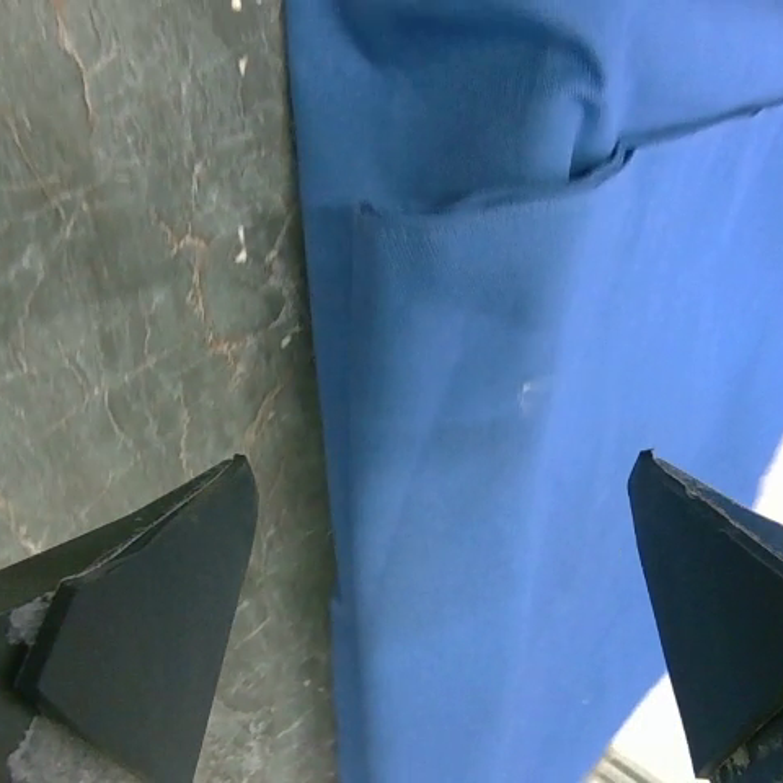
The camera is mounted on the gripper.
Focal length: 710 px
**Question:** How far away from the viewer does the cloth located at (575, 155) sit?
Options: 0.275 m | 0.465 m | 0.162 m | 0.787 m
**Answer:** 0.162 m

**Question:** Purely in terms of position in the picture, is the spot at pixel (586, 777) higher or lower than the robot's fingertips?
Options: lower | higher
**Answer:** lower

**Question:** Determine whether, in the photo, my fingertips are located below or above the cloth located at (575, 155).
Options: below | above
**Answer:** below

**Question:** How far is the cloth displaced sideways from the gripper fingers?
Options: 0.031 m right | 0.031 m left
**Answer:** 0.031 m right

